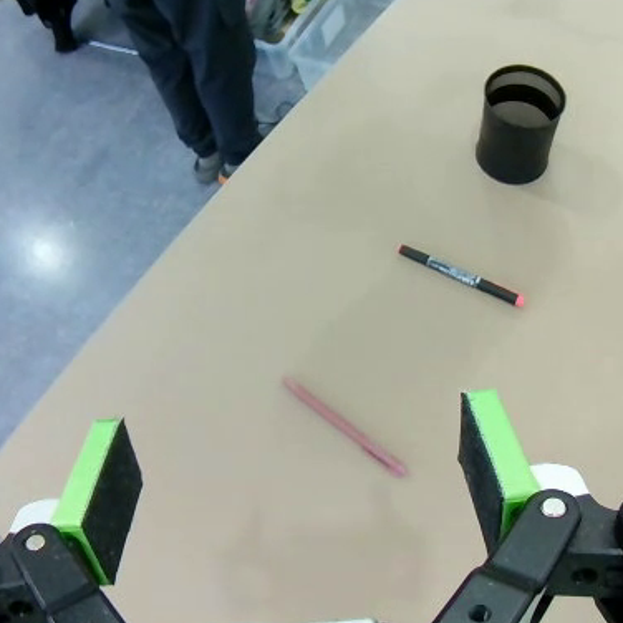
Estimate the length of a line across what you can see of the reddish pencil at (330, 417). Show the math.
Real size: about 14.3 cm
Edges: (283, 380), (405, 475)
Size in the image = sqrt((405 - 283)^2 + (475 - 380)^2) = 155 px
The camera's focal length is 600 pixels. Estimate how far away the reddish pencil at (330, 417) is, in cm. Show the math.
Distance from the camera = focal length * real size / size in the image = 600 * 14.3 / 155 = 55.4 cm
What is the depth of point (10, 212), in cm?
194.8
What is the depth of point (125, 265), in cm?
176.3
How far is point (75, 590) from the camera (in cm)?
8.3
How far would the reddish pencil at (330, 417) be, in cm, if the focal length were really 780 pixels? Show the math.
Distance from the camera = focal length * real size / size in the image = 780 * 14.3 / 155 = 72.0 cm
